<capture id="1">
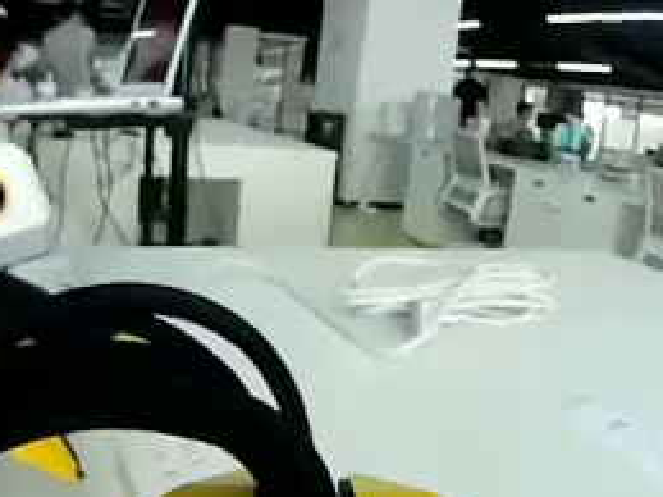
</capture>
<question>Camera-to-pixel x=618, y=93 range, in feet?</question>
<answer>15.8</answer>
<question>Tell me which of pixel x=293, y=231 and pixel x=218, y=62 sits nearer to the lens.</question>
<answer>pixel x=293, y=231</answer>
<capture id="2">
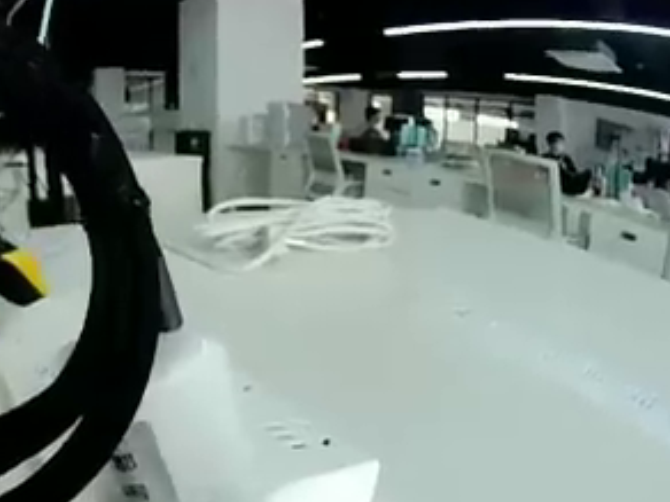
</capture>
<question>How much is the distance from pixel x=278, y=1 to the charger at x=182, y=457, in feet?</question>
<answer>17.3</answer>
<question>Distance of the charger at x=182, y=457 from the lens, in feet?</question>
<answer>0.3</answer>
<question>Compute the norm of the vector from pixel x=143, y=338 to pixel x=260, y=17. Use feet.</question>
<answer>16.9</answer>
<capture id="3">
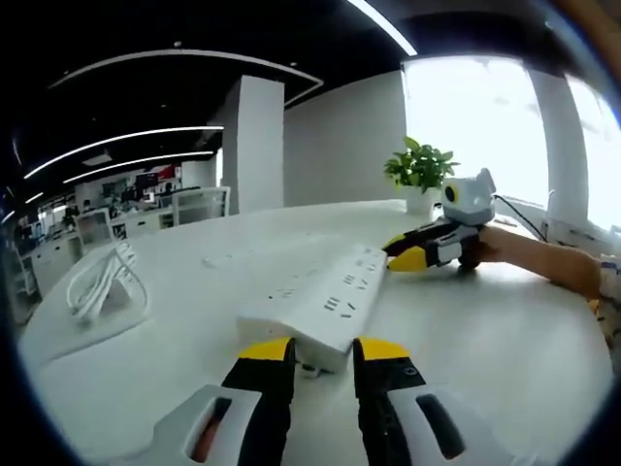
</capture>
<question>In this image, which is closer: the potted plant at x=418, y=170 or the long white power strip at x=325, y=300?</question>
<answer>long white power strip</answer>
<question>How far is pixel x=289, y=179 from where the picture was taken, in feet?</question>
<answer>11.6</answer>
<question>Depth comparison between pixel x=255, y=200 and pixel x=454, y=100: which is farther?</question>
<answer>pixel x=255, y=200</answer>
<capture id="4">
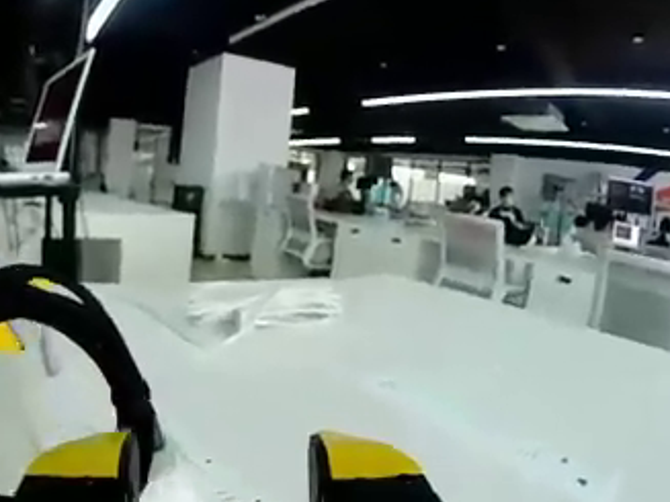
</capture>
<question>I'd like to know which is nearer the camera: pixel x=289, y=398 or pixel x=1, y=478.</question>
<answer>pixel x=1, y=478</answer>
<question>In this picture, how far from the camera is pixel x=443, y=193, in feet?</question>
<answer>17.6</answer>
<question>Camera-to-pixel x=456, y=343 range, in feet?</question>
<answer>2.1</answer>
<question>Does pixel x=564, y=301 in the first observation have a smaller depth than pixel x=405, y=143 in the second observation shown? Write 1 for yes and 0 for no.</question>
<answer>1</answer>
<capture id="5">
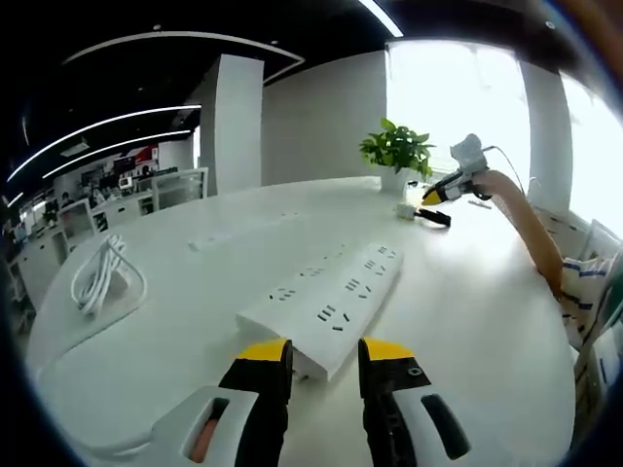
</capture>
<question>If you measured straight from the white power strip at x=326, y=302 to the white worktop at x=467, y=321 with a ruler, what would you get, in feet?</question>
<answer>0.5</answer>
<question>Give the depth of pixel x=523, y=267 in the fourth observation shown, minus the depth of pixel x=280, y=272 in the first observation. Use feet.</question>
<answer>5.4</answer>
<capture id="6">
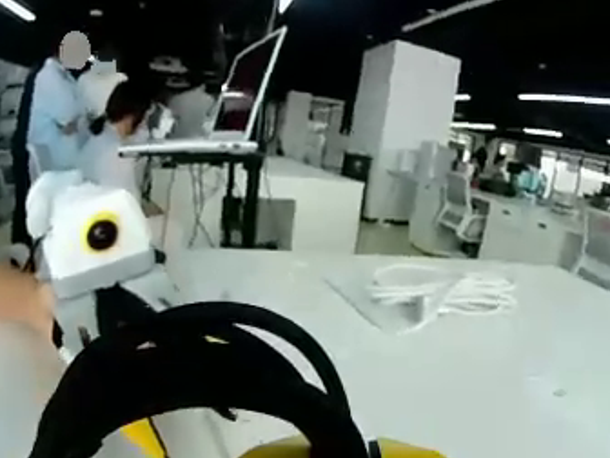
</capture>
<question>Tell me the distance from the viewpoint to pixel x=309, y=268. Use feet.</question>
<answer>2.1</answer>
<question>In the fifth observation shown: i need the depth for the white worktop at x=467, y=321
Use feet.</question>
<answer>0.5</answer>
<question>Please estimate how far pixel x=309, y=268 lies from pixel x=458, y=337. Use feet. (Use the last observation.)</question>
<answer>0.9</answer>
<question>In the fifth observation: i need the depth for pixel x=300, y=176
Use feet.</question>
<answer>9.9</answer>
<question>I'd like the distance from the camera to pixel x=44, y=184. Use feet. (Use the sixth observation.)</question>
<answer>0.7</answer>
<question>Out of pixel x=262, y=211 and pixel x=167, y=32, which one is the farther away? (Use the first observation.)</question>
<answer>pixel x=262, y=211</answer>
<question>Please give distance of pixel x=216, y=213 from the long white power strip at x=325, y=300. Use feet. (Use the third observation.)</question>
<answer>4.8</answer>
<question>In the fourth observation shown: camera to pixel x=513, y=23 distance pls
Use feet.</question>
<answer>10.9</answer>
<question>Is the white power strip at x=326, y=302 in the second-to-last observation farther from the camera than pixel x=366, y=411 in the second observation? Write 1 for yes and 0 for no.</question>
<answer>0</answer>
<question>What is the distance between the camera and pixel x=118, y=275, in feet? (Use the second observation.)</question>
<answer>0.3</answer>
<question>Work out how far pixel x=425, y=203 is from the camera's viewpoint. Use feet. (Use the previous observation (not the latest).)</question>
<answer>1.4</answer>
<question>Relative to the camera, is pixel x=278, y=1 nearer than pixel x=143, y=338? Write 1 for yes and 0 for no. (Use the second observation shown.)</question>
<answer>0</answer>
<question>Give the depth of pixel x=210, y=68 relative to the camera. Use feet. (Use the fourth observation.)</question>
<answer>15.2</answer>
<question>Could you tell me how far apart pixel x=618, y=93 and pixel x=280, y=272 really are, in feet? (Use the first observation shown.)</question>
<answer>17.6</answer>
